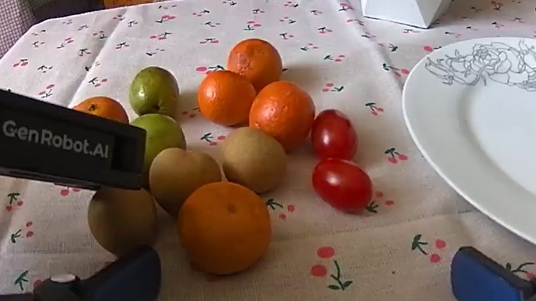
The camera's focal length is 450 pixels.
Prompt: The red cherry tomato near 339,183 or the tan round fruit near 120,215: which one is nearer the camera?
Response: the tan round fruit

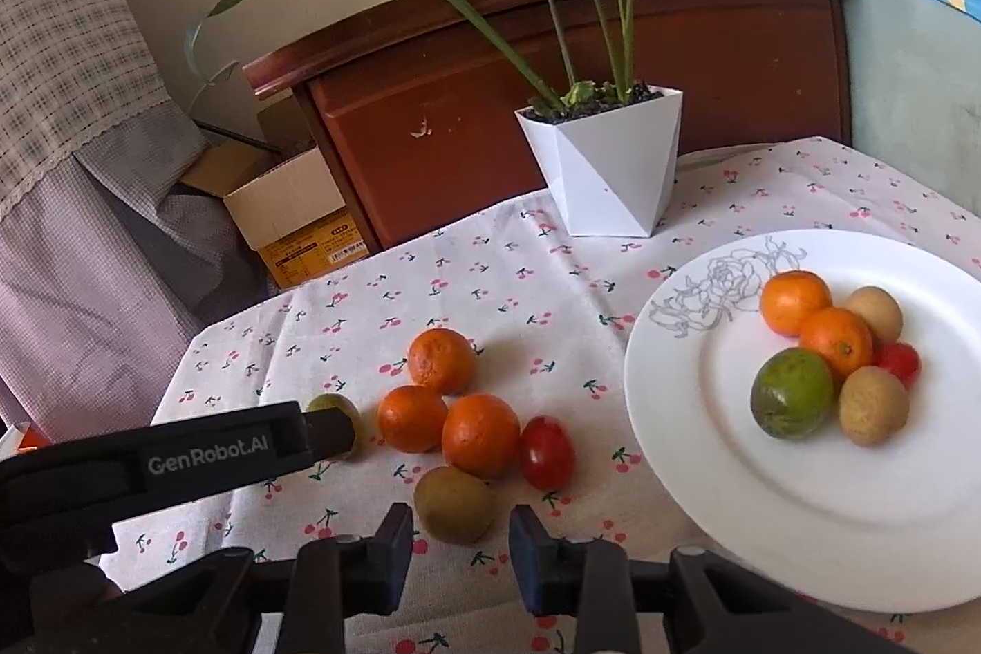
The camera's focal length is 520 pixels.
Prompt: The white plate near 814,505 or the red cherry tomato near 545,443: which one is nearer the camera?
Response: the white plate

